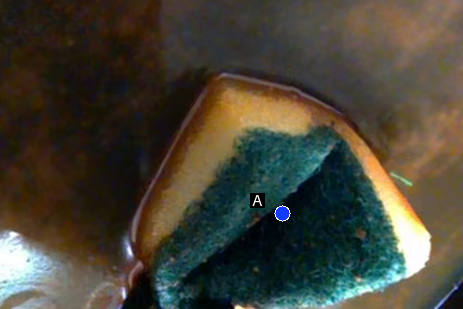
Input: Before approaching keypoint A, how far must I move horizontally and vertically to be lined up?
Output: Move 22 mm to the right and 19 mm up to align with keypoint A.
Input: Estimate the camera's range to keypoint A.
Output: It's roughly 90 mm from the lens.
